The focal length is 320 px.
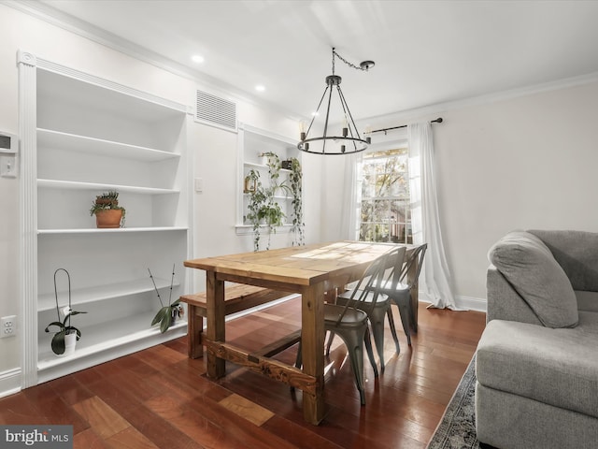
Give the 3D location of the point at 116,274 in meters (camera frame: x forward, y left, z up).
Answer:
(3.00, 1.74, -0.48)

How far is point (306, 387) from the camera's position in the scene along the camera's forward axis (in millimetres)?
1720

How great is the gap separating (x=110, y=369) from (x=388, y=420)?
198cm

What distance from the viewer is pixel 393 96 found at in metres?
3.82

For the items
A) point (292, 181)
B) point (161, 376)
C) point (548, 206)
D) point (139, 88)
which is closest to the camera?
point (161, 376)

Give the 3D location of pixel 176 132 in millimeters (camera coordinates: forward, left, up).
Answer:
(3143, 1223, 916)

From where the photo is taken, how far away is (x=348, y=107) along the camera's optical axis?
4.14 metres

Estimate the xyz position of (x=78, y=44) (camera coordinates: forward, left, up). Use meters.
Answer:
(2.39, 1.67, 1.36)

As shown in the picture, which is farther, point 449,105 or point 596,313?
point 449,105

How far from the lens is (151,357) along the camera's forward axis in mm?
2529

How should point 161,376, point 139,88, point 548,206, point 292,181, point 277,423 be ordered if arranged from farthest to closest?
point 292,181 > point 548,206 > point 139,88 > point 161,376 > point 277,423

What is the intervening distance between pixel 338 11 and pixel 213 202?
2.09m

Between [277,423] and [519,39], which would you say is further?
[519,39]

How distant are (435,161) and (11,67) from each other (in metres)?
4.20

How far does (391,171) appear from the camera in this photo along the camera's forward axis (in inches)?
181

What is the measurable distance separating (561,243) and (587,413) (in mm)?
1694

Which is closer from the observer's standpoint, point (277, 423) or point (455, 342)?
point (277, 423)

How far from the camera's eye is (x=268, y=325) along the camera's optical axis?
327 cm

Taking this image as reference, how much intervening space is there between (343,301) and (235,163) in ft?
6.75

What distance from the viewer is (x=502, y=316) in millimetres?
1797

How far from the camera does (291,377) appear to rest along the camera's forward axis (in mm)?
1786

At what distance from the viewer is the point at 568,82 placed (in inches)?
131

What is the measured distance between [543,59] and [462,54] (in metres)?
0.81
